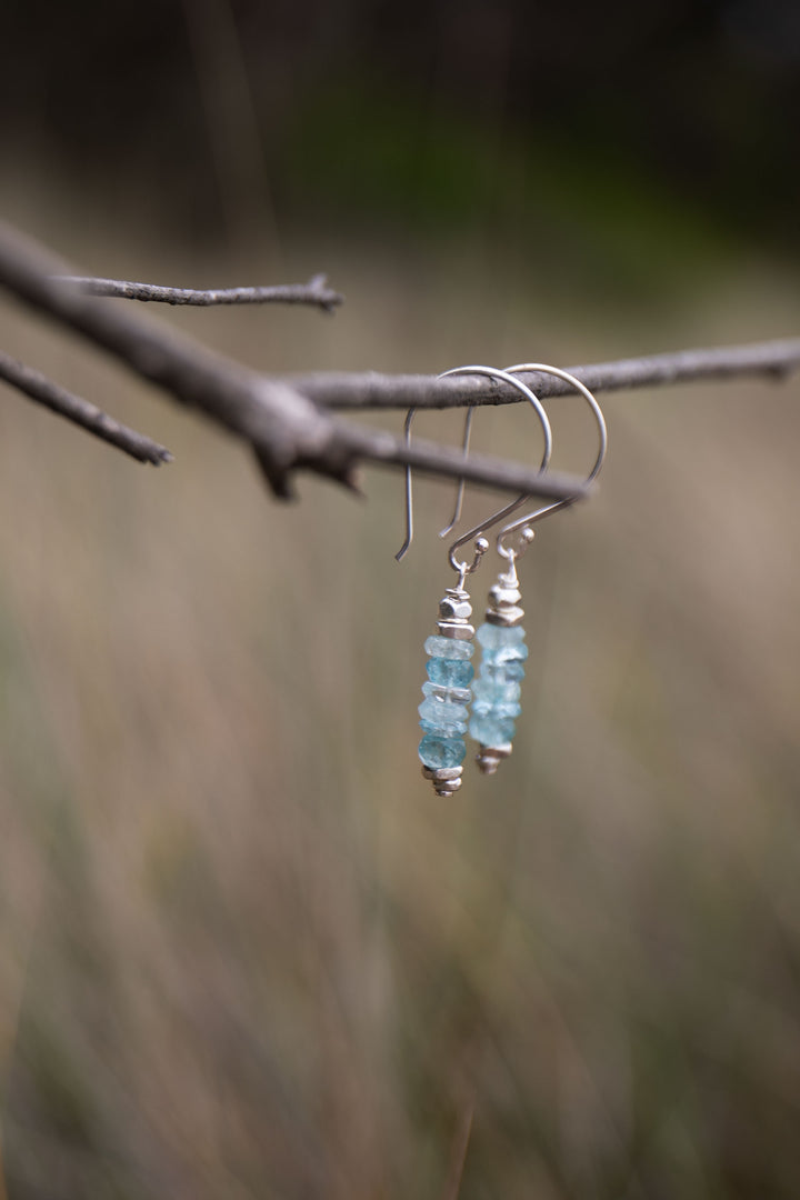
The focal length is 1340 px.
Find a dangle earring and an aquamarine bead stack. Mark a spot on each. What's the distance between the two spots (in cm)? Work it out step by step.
Dangle earring: pixel (456, 618), depth ~ 13.2 cm
Aquamarine bead stack: pixel (498, 672), depth ~ 13.6 cm
Difference across the image ~ 0.7 cm
Depth difference = 13.6 - 13.2 = 0.4 cm
Straight-line distance = sqrt(difference across the image**2 + depth difference**2) = sqrt(0.7**2 + 0.4**2) = 0.8 cm
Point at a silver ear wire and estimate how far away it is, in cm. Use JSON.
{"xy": [459, 493], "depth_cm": 14.3}
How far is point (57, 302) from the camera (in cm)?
6.6
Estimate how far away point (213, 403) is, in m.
0.067
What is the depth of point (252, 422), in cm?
6.7
